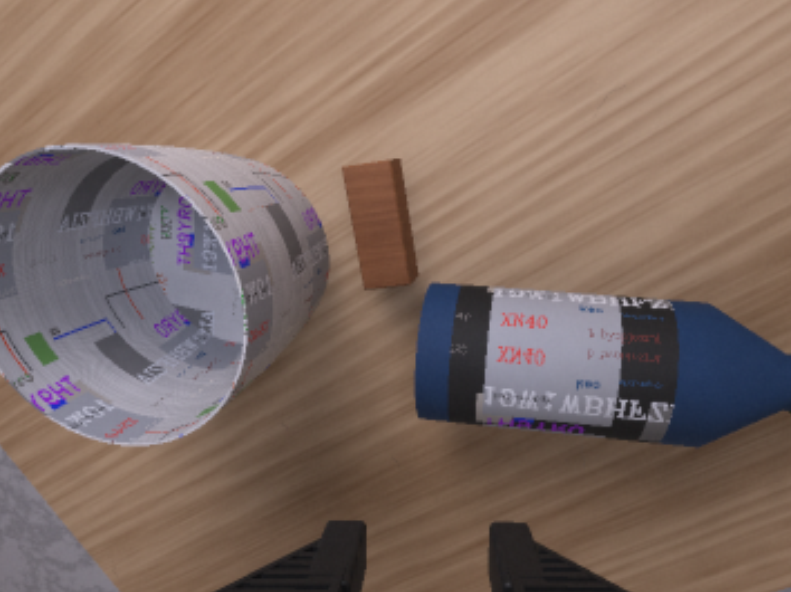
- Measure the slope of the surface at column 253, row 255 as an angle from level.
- around 90°
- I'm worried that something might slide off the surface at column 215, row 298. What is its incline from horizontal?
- around 0°
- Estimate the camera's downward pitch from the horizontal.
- around 71°
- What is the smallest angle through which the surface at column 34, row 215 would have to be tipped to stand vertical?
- around 1°
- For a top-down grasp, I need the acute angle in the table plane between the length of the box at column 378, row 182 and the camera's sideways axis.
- around 80°
